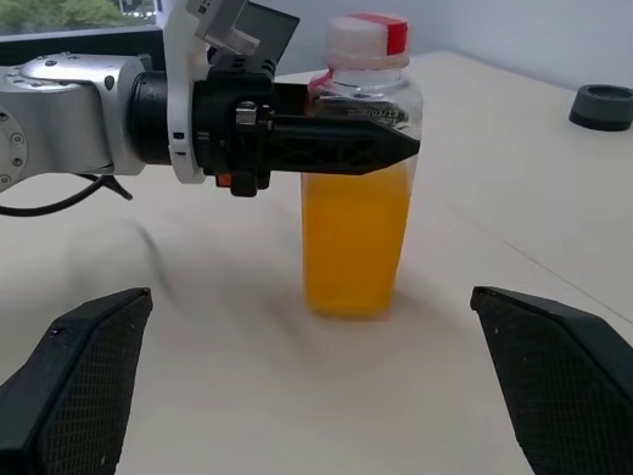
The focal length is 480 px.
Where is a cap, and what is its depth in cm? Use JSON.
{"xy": [363, 40], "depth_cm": 22.1}
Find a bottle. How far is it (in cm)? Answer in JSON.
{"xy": [360, 73], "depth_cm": 22.8}
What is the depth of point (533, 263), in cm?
35.8
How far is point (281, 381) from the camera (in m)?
0.27
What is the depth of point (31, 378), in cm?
6.5
